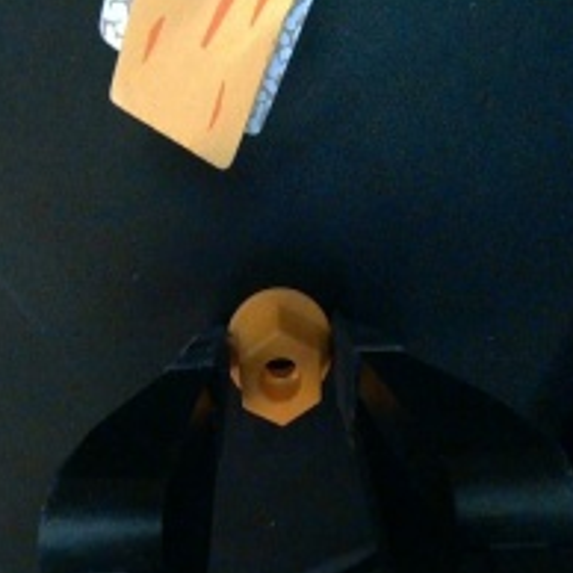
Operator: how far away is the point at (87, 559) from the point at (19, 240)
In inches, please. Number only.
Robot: 4
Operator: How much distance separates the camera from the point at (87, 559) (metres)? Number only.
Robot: 0.07
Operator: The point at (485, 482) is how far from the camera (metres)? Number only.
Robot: 0.07
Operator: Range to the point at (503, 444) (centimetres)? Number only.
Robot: 8
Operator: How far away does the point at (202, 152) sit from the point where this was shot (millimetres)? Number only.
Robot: 95
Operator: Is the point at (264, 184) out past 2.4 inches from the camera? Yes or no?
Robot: yes
